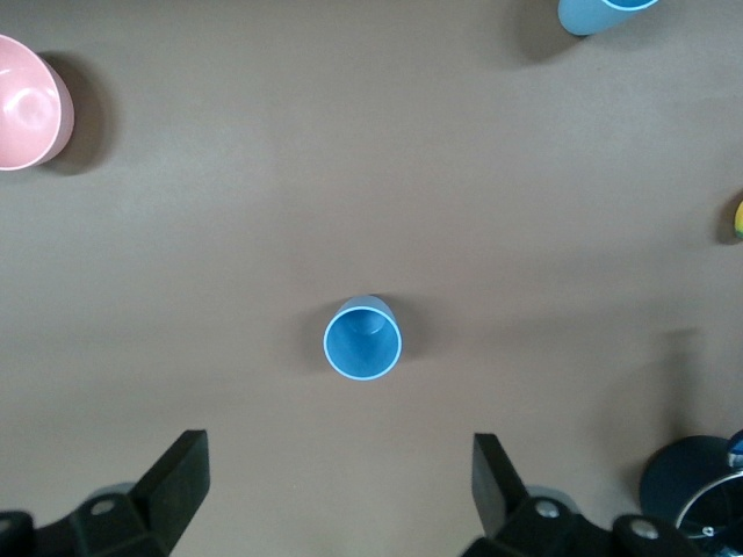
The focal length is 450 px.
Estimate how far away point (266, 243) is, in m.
0.539
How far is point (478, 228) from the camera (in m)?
0.528
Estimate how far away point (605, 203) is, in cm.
51.8
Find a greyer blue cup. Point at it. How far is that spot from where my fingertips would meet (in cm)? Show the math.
Where the fingertips would meet: pixel (344, 443), depth ≈ 16.4 cm
Greyer blue cup: pixel (362, 341), depth ≈ 53.1 cm
Forward = object depth - fingertip depth = 53.1 - 16.4 = 36.7 cm
Right of the fingertips ≈ -0.3 cm
Down from the fingertips ≈ 1.3 cm
Straight-line distance = sqrt(forward^2 + right^2 + down^2) = sqrt(36.7^2 + (-0.3)^2 + 1.3^2) = 36.7 cm
